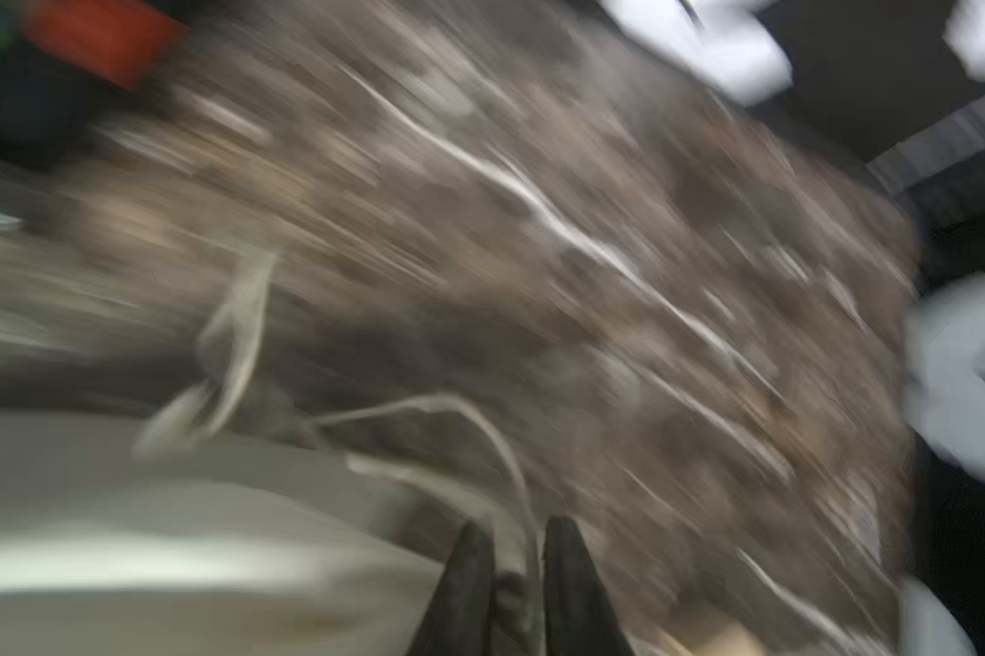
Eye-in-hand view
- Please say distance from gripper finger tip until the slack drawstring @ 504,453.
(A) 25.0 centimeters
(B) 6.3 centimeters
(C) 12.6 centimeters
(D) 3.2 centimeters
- C
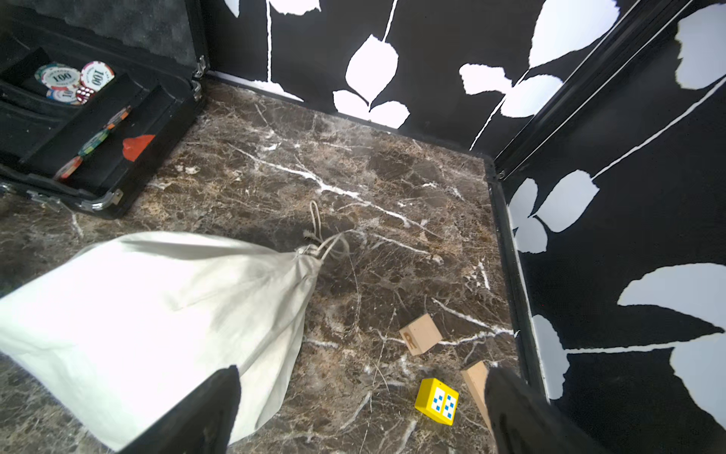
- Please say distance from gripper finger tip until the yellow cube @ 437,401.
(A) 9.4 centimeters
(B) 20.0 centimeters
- B
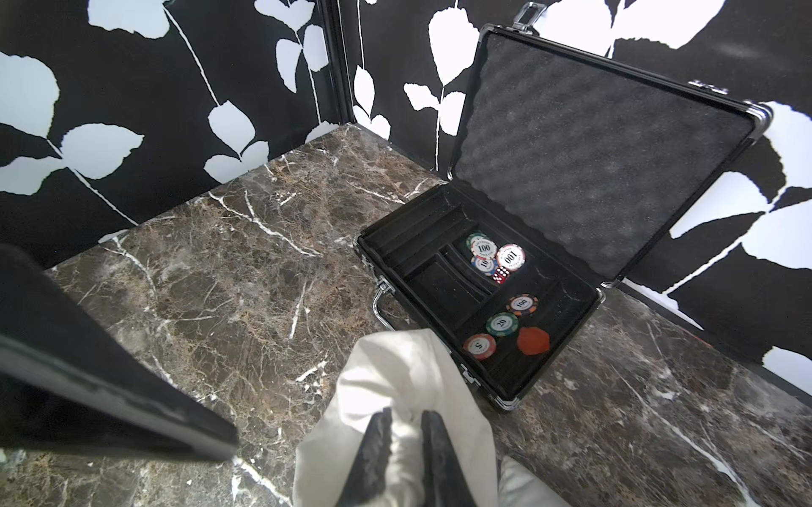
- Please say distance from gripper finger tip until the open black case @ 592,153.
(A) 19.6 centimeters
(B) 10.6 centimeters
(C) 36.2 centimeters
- C
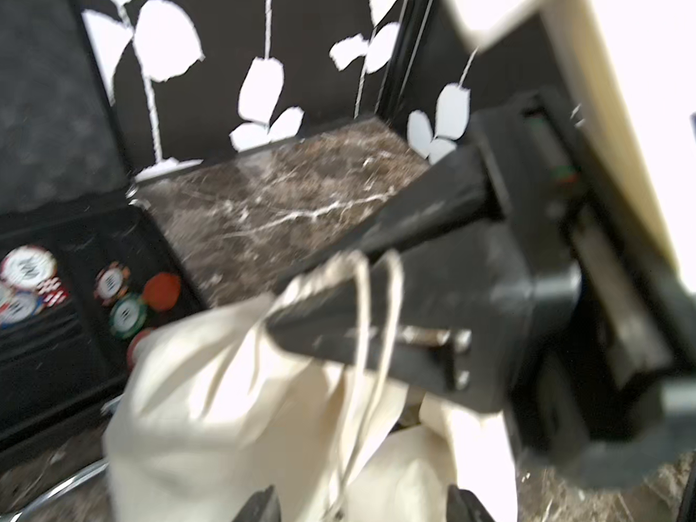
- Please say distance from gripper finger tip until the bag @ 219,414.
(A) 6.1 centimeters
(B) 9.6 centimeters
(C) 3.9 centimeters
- A
